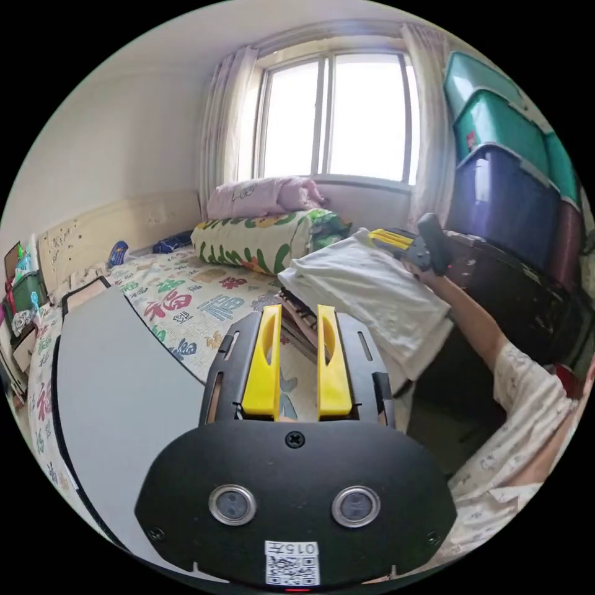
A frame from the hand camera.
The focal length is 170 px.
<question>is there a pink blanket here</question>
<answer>Yes.</answer>
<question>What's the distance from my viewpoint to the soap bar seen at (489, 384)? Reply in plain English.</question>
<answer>The camera can't see the soap bar from here.</answer>
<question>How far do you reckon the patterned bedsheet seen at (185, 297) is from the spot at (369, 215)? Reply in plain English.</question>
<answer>They're about 1.698 m apart.</answer>
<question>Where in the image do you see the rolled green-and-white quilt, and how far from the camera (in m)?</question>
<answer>(260, 238), 1.186 m</answer>
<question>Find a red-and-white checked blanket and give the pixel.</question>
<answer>I can't spot any red-and-white checked blanket.</answer>
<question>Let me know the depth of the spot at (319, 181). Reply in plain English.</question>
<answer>I'd say 1.656 m.</answer>
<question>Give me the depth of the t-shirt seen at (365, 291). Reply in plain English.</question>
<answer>Somewhere near 0.524 m.</answer>
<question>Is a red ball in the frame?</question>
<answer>No.</answer>
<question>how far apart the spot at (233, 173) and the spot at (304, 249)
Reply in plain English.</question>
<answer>1.914 m or so.</answer>
